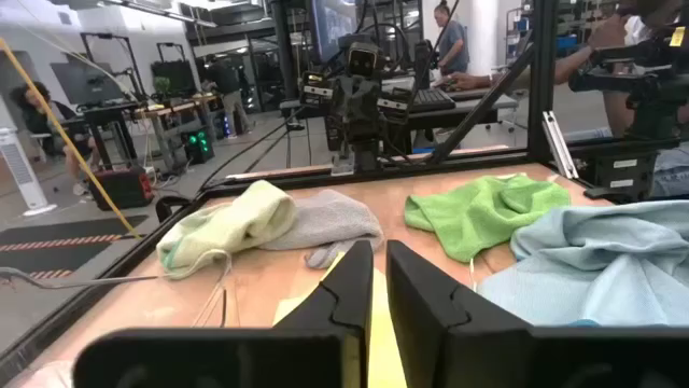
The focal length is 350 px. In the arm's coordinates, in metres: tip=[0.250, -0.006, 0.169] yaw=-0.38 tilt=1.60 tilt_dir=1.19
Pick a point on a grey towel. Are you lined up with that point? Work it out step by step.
Grey towel: pixel (336, 221)
Spot straight below the gripper: below the picture
Offset right in the picture: about -0.046 m
Offset up in the picture: about 0.370 m
Picture right, in the arm's axes = (cos(yaw), sin(yaw)) = (cos(-0.38), sin(-0.38)) = (0.929, -0.371)
Picture up, in the arm's axes = (-sin(yaw), cos(yaw)) = (0.371, 0.929)
Move = offset right * picture right + offset up * picture up = -0.046 * (0.929, -0.371) + 0.370 * (0.371, 0.929) = (0.095, 0.361) m
Target = tip + move = (0.250, -0.006) + (0.095, 0.361) = (0.345, 0.355) m
Length of the move = sqrt(0.095^2 + 0.361^2) = 0.373 m
Lined up (within 0.02 m)? 0.373 >= 0.02, so no
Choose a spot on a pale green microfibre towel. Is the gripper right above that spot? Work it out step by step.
Pale green microfibre towel: pixel (475, 215)
Spot straight below the gripper: below the picture
Offset right in the picture: about 0.141 m
Offset up in the picture: about 0.331 m
Picture right, in the arm's axes = (cos(yaw), sin(yaw)) = (cos(-0.38), sin(-0.38)) = (0.929, -0.371)
Picture up, in the arm's axes = (-sin(yaw), cos(yaw)) = (0.371, 0.929)
Move = offset right * picture right + offset up * picture up = 0.141 * (0.929, -0.371) + 0.331 * (0.371, 0.929) = (0.254, 0.255) m
Target = tip + move = (0.250, -0.006) + (0.254, 0.255) = (0.504, 0.249) m
Length of the move = sqrt(0.254^2 + 0.255^2) = 0.360 m
Lined up (within 0.02 m)? 0.360 >= 0.02, so no
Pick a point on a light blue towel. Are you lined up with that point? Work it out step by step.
Light blue towel: pixel (599, 273)
Spot straight below the gripper: below the picture
Offset right in the picture: about 0.225 m
Offset up in the picture: about 0.210 m
Picture right, in the arm's axes = (cos(yaw), sin(yaw)) = (cos(-0.38), sin(-0.38)) = (0.929, -0.371)
Picture up, in the arm's axes = (-sin(yaw), cos(yaw)) = (0.371, 0.929)
Move = offset right * picture right + offset up * picture up = 0.225 * (0.929, -0.371) + 0.210 * (0.371, 0.929) = (0.287, 0.112) m
Target = tip + move = (0.250, -0.006) + (0.287, 0.112) = (0.537, 0.106) m
Length of the move = sqrt(0.287^2 + 0.112^2) = 0.308 m
Lined up (within 0.02 m)? 0.308 >= 0.02, so no
